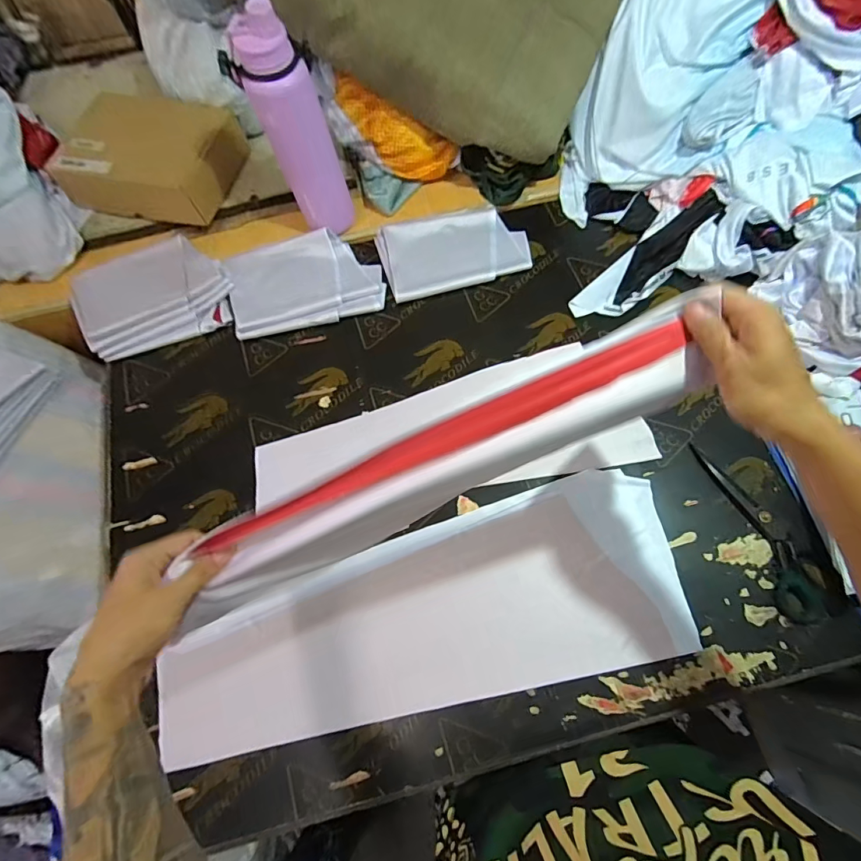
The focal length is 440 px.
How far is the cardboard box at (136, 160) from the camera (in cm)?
80.5
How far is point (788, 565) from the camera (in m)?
0.623
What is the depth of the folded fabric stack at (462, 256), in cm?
79.4
